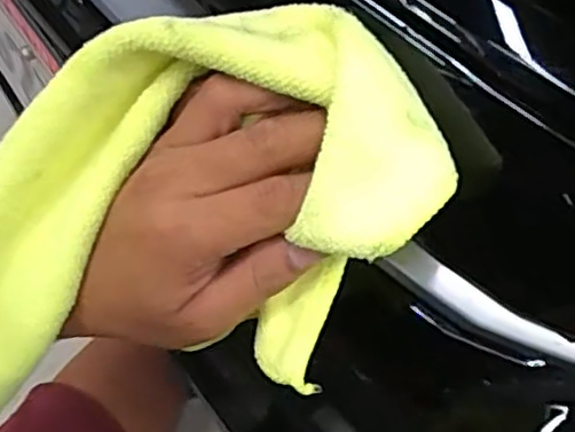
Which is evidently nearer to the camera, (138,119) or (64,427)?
(138,119)

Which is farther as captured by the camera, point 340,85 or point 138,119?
point 138,119

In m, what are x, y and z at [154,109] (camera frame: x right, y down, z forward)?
(-0.054, -0.043, 0.289)

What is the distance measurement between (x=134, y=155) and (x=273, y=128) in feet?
0.210

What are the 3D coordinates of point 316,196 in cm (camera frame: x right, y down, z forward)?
(1.0, -0.7, 24.9)

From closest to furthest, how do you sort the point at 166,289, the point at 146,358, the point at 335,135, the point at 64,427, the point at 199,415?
the point at 335,135 < the point at 166,289 < the point at 64,427 < the point at 146,358 < the point at 199,415

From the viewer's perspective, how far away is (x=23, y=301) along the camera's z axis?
301 millimetres

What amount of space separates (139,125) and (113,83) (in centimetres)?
2.0

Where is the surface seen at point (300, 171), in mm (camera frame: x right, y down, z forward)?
(5, -16, 264)

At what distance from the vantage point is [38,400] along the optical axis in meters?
0.619

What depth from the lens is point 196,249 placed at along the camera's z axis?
0.864 ft

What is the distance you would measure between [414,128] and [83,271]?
143 millimetres

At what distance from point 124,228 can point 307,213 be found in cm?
7.5

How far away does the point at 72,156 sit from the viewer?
292 millimetres

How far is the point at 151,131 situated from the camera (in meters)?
0.291

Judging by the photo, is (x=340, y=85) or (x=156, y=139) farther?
(x=156, y=139)

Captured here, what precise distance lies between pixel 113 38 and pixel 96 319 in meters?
0.115

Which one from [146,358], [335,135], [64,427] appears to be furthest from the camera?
[146,358]

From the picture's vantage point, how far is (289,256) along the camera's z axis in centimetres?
27.2

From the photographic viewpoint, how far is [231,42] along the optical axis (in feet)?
0.845

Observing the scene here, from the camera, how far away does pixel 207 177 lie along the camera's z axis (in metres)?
0.268

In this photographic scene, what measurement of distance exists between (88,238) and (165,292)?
4.4cm

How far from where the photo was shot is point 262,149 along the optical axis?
0.860 feet
